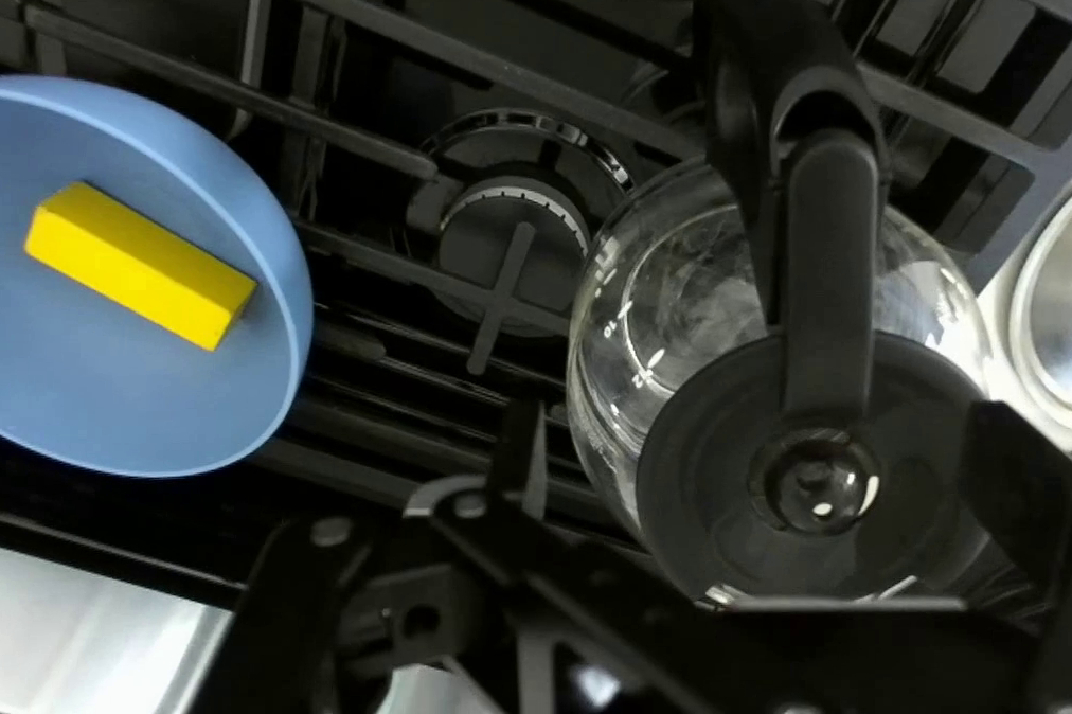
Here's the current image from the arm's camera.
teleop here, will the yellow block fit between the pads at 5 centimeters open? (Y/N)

Y

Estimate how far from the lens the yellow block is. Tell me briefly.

From the viewpoint of this photo, the yellow block is 32.2 centimeters away.

